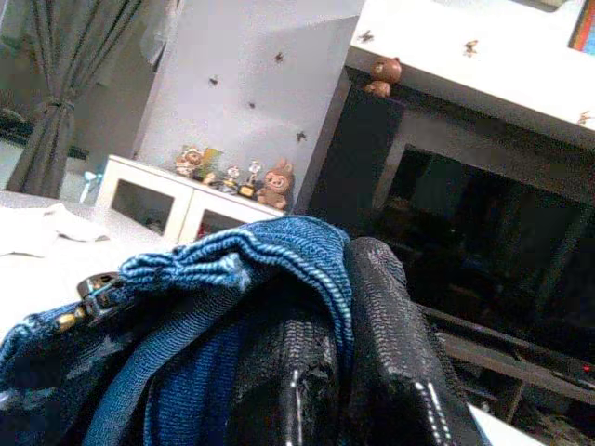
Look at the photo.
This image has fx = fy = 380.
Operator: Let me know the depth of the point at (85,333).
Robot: Estimated at 79 millimetres.
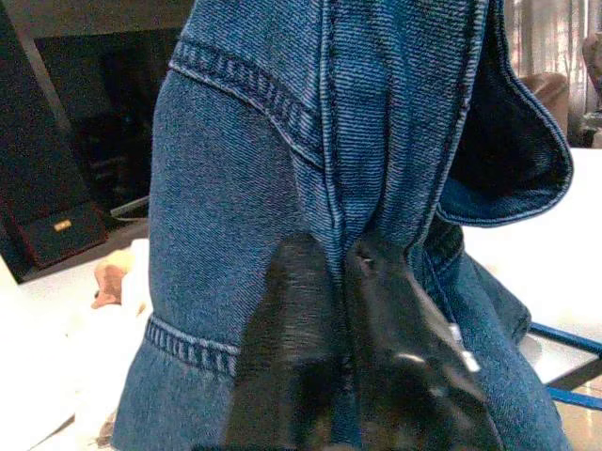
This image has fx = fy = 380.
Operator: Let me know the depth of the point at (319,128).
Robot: Estimated at 87 millimetres.
